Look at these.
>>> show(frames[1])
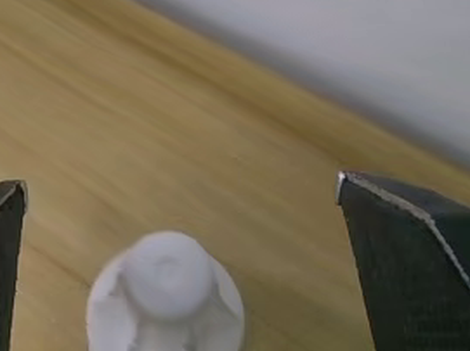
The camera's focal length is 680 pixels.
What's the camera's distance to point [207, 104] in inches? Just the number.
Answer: 8.2
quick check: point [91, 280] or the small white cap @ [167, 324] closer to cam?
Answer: small white cap @ [167, 324]
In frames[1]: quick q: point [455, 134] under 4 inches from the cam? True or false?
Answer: False
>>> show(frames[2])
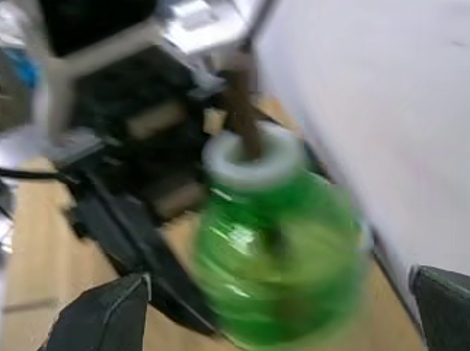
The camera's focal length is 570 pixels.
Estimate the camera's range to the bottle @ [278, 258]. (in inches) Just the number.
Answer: 5.0
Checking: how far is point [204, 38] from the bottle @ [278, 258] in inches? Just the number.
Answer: 30.0
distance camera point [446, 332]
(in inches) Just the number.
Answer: 3.6
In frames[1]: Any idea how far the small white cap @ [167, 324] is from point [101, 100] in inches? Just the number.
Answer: 3.3
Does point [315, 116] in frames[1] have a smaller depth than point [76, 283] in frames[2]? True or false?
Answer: True
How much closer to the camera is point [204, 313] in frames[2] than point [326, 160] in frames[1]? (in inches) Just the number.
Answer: 2.4
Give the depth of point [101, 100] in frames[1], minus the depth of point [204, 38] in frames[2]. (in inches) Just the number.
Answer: -25.7
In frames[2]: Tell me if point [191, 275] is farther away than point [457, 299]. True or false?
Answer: True
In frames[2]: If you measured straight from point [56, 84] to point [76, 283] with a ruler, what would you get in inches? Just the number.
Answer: 11.4
